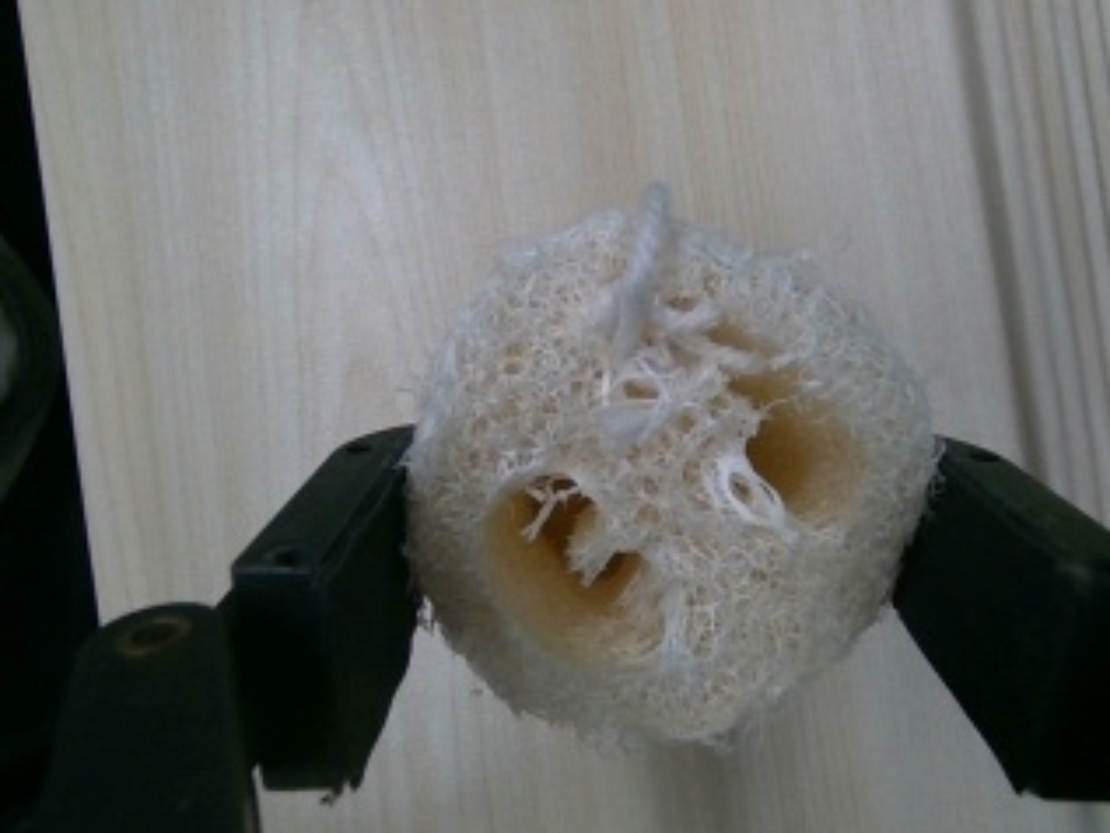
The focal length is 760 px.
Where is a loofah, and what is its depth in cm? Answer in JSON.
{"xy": [674, 449], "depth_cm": 7.0}
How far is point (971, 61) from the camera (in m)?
0.160
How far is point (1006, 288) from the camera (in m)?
0.159
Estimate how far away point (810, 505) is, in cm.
7.2
